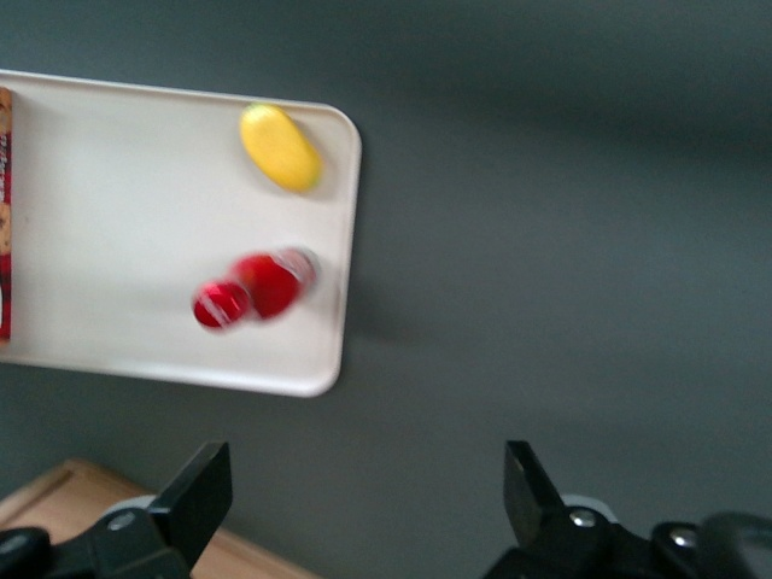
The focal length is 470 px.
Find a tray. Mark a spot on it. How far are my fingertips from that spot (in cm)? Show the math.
Where the fingertips would meet: pixel (362, 449), depth ≈ 15.5 cm
Tray: pixel (122, 228), depth ≈ 43.8 cm
Forward = object depth - fingertip depth = 43.8 - 15.5 = 28.3 cm
Right of the fingertips ≈ -24.6 cm
Down from the fingertips ≈ -11.2 cm
Total distance = sqrt(forward^2 + right^2 + down^2) = sqrt(28.3^2 + (-24.6)^2 + (-11.2)^2) = 39.1 cm
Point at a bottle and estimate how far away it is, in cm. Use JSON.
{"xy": [255, 290], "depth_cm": 30.4}
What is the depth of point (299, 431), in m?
0.47
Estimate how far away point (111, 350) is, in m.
0.46
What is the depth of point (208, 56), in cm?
41.8
